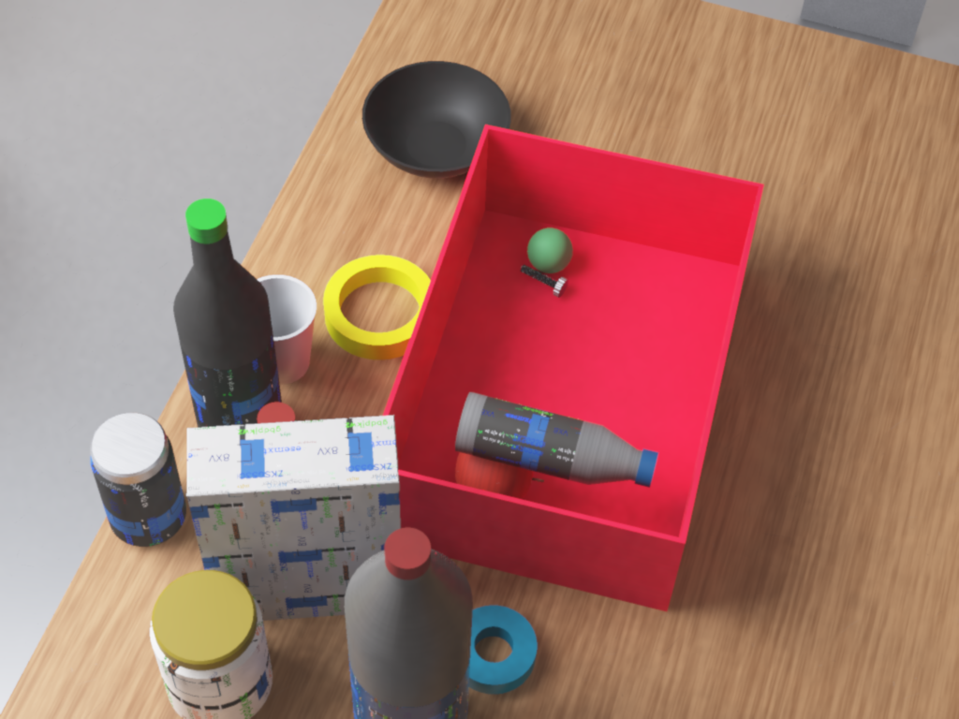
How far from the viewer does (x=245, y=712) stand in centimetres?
133.7

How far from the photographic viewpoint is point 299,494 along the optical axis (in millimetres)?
1240

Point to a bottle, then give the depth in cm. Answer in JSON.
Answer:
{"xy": [224, 327], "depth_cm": 132.8}

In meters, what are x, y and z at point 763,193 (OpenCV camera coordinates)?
(0.282, -0.165, 1.681)

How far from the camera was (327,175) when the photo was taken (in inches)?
66.12

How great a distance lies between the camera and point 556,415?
1387 mm

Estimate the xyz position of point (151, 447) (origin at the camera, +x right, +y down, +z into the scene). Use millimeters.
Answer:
(-263, 70, 1358)

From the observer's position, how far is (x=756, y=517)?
1472 millimetres

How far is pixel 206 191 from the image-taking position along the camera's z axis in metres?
2.79

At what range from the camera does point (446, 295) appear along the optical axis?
1538 millimetres

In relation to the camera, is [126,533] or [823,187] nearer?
[126,533]

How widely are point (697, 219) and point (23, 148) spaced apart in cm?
158.7

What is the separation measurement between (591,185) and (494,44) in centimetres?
27.8

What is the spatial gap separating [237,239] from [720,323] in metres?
1.31

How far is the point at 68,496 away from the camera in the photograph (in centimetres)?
245.4

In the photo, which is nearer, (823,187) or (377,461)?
(377,461)

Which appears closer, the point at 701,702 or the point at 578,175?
the point at 701,702

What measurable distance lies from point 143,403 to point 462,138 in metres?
1.01

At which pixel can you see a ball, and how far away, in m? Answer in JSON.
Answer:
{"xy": [550, 250], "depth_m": 1.581}
